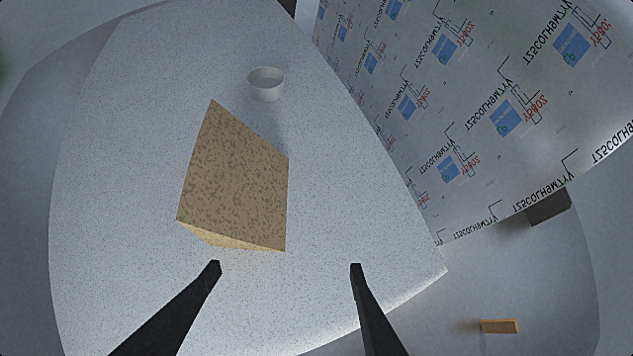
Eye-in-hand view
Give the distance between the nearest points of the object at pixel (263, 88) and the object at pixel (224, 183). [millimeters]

115 mm

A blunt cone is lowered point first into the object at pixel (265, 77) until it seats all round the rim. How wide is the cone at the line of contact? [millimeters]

65 mm

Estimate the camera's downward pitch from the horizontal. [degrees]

61 degrees

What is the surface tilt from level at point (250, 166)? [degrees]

50 degrees

